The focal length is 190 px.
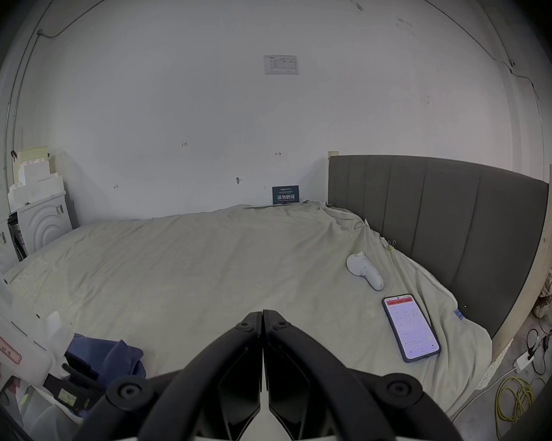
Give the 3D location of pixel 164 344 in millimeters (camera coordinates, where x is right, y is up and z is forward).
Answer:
(-207, -230, 263)

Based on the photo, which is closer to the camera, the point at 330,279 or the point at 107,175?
the point at 330,279

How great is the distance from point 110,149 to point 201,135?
774mm

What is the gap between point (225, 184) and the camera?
47.36 inches

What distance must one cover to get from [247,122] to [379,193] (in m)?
0.902

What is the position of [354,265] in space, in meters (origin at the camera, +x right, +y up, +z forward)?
(0.202, -0.114, 0.455)

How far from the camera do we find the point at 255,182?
1.221m

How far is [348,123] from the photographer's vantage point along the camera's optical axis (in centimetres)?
115.1

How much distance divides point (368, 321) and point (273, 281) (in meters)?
0.240

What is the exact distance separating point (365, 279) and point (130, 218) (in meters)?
1.548

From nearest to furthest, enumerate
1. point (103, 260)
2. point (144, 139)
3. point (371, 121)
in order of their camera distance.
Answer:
point (103, 260)
point (144, 139)
point (371, 121)

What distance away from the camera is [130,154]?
105.5cm

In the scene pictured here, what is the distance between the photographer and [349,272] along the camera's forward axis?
1.486ft

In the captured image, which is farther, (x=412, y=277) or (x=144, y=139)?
(x=144, y=139)

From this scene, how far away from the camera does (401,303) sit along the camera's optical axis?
32.4cm

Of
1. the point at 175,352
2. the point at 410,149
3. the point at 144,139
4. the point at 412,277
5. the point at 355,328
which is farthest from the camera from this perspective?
the point at 410,149

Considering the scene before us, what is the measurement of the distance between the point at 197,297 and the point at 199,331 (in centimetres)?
10.3

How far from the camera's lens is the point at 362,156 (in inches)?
28.44

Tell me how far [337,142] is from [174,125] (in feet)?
3.579

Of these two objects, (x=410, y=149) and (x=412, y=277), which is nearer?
(x=412, y=277)

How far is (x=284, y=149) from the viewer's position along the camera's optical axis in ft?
3.858

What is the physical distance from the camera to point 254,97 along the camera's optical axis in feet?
3.460

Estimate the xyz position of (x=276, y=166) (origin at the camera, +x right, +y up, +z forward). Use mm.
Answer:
(5, 348, 1204)
